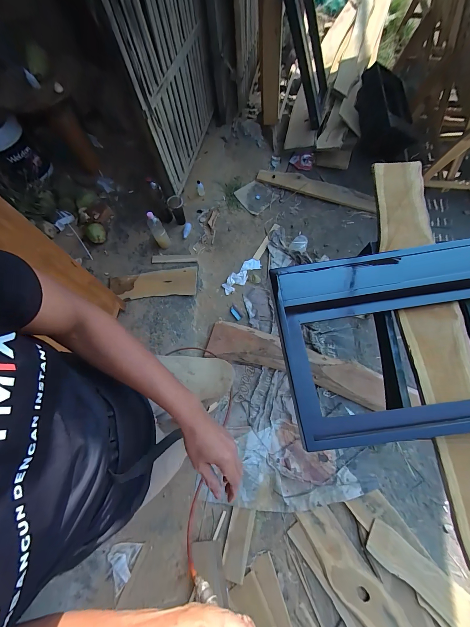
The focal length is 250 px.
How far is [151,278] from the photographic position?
4.833 ft

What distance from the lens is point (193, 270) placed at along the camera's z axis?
1.466m

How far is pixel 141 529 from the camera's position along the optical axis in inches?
43.70

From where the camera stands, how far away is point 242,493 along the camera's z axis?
118.1 centimetres

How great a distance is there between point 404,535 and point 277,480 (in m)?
0.557

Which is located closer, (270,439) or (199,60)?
(270,439)

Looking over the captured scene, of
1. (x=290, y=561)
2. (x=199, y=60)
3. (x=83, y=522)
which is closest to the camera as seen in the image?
(x=83, y=522)

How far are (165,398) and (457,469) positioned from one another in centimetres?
63.7

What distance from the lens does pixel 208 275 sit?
1.531 meters

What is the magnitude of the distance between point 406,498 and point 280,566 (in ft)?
2.068

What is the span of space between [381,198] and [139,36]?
46.84 inches

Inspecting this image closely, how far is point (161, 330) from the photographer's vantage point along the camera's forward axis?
1383 millimetres

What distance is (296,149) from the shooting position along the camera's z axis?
172.6 centimetres

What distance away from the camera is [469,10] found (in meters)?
1.130

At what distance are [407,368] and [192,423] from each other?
1.334 m

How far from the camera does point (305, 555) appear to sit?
1.101 m

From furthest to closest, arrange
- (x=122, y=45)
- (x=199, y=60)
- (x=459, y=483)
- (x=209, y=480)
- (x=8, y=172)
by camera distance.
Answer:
1. (x=8, y=172)
2. (x=199, y=60)
3. (x=122, y=45)
4. (x=459, y=483)
5. (x=209, y=480)

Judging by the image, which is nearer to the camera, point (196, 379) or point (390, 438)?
point (390, 438)

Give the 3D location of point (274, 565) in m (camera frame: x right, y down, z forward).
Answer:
(0.170, 1.076, 1.086)

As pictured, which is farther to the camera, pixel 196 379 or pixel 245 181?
pixel 245 181

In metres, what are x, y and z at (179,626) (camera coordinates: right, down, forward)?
(-0.070, 0.396, 0.322)

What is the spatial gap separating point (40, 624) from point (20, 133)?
90.40 inches

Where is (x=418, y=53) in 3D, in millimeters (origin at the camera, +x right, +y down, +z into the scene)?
(1274, -1803, 1764)
